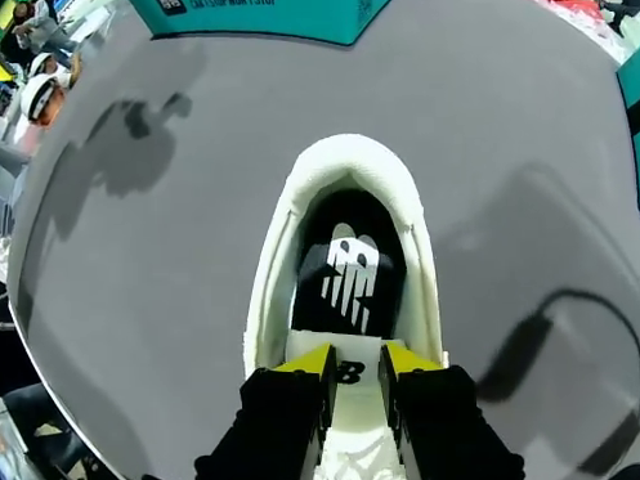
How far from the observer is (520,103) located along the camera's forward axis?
198 mm

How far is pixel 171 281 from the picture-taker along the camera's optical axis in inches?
8.55

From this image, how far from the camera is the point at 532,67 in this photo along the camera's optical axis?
0.204 metres

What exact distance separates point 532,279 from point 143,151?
1.328ft

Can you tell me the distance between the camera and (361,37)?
0.236 meters

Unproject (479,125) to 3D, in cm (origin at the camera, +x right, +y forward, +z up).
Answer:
(14.0, 20.1, 10.6)

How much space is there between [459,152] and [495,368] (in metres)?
0.183

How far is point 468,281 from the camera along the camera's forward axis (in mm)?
182

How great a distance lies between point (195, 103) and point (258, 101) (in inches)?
3.15

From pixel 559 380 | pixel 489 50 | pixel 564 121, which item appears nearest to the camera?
pixel 559 380

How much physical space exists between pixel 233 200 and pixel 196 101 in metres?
0.138

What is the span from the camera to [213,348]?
0.662 feet

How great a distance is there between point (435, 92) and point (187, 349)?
32.2 centimetres

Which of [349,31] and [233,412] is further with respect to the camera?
[349,31]

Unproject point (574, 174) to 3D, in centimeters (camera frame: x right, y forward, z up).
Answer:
(25.1, 17.8, 7.0)

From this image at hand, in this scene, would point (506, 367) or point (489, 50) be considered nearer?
point (506, 367)

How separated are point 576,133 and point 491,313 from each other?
233 mm

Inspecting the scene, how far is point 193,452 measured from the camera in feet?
0.617

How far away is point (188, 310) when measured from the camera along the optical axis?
21.0cm

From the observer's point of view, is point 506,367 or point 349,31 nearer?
point 506,367

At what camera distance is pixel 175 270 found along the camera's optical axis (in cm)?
21.8

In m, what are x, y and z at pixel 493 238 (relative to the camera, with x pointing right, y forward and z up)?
(0.136, 0.184, 0.002)

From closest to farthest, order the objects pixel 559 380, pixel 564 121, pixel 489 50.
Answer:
pixel 559 380 < pixel 564 121 < pixel 489 50
